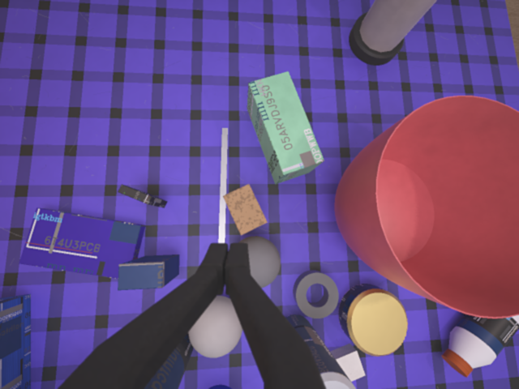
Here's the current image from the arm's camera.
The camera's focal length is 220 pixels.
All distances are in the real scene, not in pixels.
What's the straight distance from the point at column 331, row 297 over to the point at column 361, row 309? around 0.039m
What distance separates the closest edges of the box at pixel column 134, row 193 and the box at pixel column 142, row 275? around 0.067m
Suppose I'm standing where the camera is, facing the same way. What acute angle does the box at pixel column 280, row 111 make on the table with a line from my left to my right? around 70 deg
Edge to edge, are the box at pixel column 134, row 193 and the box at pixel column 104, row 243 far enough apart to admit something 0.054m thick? no
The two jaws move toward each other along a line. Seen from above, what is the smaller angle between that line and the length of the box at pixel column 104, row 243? around 9 deg
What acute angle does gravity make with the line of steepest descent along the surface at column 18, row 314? around 0 deg
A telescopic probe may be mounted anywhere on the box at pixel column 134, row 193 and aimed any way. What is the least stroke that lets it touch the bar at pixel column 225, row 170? around 0.076m
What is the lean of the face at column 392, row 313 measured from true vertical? around 90 deg
